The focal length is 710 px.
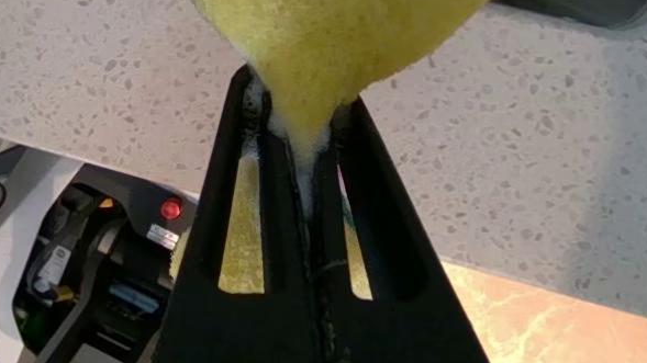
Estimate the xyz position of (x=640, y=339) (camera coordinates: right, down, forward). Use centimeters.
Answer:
(48.0, 23.9, 119.0)

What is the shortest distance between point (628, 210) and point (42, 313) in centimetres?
93.3

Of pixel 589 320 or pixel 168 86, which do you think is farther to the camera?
pixel 589 320

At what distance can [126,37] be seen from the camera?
0.912 feet

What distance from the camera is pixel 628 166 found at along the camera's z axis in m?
0.275

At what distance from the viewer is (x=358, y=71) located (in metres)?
0.116

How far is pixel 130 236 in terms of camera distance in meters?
1.005

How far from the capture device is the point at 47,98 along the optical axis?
287mm

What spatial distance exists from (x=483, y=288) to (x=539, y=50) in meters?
0.967

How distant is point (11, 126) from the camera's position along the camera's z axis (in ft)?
0.958

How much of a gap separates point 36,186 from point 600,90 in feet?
2.935

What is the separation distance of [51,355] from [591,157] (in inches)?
32.01

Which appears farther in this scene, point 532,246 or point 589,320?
point 589,320

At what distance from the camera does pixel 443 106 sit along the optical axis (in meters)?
0.275

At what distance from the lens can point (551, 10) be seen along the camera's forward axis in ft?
0.919

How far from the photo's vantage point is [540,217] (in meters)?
0.283

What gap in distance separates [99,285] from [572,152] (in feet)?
2.805

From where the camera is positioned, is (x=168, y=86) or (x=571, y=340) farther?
(x=571, y=340)

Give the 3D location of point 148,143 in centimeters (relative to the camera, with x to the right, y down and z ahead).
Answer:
(-7.3, -1.6, 28.9)

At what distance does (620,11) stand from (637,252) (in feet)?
0.298

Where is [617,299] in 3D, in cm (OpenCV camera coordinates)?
(10.9, 4.4, 28.8)
